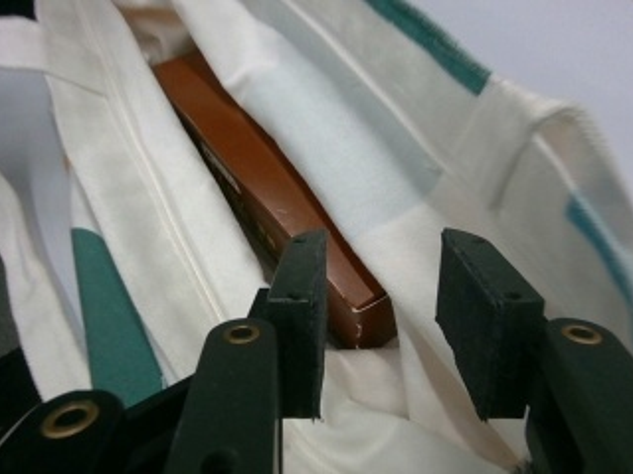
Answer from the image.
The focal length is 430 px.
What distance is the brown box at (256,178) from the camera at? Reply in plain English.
The range from the camera to the brown box at (256,178) is 19.7 centimeters.

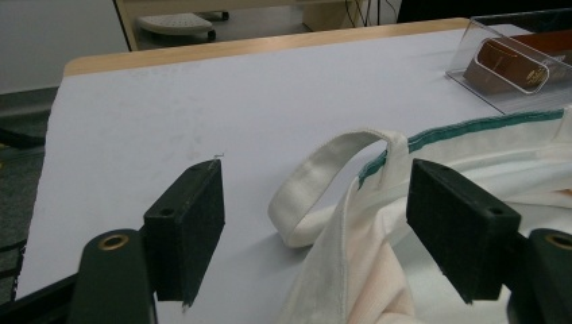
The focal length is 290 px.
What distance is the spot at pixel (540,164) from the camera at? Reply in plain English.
The range from the camera to the spot at pixel (540,164) is 22.0 centimeters.

